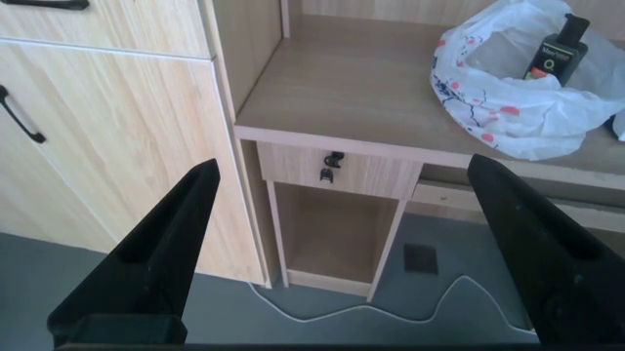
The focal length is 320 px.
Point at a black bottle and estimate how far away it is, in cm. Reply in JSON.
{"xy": [561, 54], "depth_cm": 53.3}
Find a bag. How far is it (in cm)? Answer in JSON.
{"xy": [530, 117], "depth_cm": 47.8}
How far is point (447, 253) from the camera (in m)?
1.137
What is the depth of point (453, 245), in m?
1.155
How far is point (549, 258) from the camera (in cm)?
8.4
